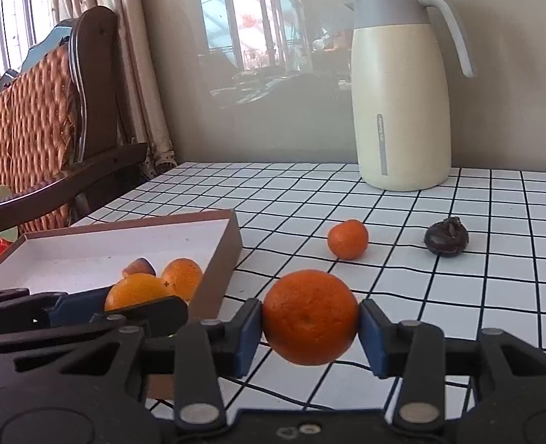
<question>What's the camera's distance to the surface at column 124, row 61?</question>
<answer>0.761 m</answer>
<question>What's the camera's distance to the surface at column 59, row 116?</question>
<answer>0.731 m</answer>
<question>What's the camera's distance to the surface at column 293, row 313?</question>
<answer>0.128 m</answer>
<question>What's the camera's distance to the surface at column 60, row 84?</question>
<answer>0.718 m</answer>
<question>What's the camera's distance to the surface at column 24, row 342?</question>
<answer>0.107 m</answer>
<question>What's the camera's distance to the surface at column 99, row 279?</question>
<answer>0.405 m</answer>
